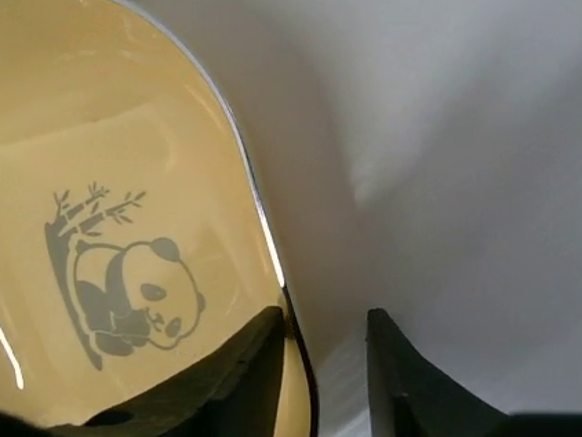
[INFO] the yellow-orange panda plate seen at (71, 200) observed depth: 16.9 centimeters.
[INFO] sensor-to-point at (479, 353) distance: 14.0 centimeters.
[INFO] the point at (251, 164) camera depth: 14.9 centimeters.
[INFO] the yellow-orange panda plate seen at (71, 200) to the point at (385, 123) dist: 9.7 centimeters.
[INFO] dist the point at (251, 164) to the point at (240, 149): 0.5 centimeters.
[INFO] dist the point at (363, 122) to the point at (203, 405): 8.6 centimeters.
